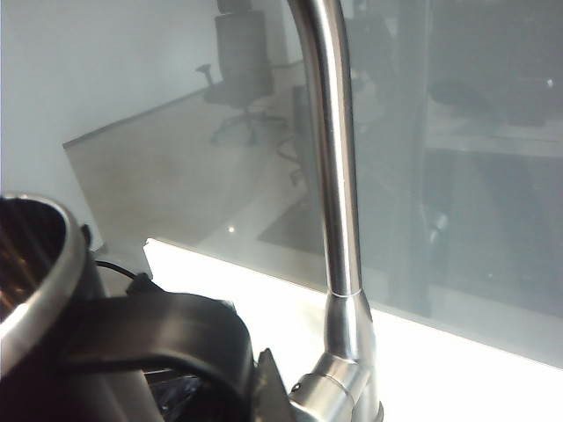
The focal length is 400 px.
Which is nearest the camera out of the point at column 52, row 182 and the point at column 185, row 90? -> the point at column 185, row 90
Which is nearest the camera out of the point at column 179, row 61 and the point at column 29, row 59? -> the point at column 179, row 61
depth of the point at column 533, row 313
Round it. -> 29 cm
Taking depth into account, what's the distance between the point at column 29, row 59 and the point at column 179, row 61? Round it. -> 23 cm
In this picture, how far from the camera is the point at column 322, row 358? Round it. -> 31 cm
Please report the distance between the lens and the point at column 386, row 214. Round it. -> 31 cm
